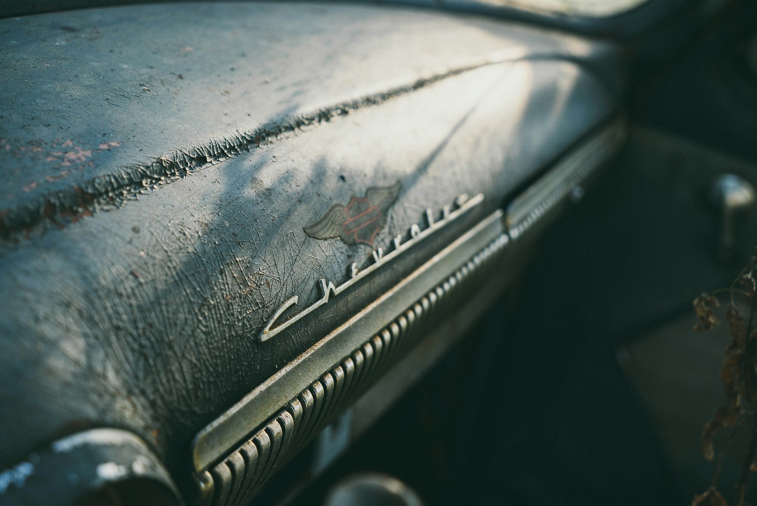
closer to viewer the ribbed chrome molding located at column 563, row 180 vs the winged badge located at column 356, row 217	winged badge
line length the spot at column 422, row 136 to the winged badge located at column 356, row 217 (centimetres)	11.0
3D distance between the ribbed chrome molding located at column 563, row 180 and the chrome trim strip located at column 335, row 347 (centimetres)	40.5
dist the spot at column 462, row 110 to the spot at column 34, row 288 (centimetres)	38.7
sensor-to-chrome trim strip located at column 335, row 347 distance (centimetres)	47.5
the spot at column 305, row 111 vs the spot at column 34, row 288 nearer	spot at column 34, row 288
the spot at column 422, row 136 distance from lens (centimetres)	57.2
